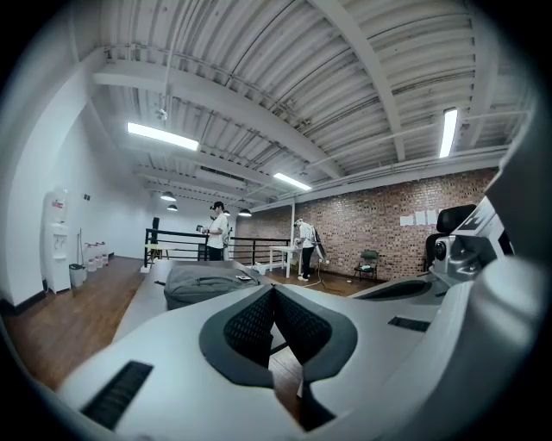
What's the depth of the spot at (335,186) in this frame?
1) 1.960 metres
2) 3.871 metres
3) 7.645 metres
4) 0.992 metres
2

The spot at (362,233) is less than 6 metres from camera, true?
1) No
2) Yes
2

